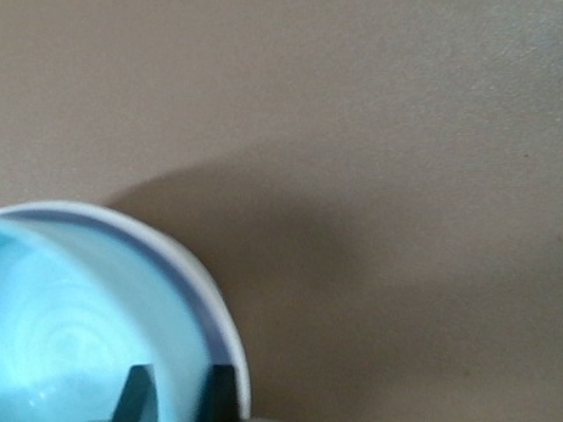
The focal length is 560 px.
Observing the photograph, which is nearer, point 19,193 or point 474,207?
point 474,207

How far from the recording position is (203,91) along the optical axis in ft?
0.67

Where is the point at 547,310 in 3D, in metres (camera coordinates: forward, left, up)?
(0.196, -0.088, -0.033)

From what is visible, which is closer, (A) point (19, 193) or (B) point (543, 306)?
(B) point (543, 306)

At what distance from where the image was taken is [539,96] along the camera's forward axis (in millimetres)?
189

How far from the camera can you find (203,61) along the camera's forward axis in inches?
7.96

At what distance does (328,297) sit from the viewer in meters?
0.21

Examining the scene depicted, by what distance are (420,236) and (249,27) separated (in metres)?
0.10

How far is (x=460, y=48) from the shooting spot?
190mm

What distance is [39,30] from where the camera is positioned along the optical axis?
21.0cm

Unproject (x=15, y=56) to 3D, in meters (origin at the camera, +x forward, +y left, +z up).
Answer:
(0.212, 0.108, 0.063)

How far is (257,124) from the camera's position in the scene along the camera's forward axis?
0.20 metres

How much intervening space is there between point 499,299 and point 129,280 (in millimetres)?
124

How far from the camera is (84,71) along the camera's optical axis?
0.21m

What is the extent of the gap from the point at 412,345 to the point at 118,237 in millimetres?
109

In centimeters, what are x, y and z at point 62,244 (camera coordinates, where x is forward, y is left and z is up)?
(15.2, 6.2, -1.0)

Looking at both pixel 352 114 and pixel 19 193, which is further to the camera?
pixel 19 193

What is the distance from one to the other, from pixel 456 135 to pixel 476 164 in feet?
0.04

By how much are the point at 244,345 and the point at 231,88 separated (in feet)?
0.32

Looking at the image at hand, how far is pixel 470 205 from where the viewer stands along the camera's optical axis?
19.5cm

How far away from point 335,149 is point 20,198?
12.9cm
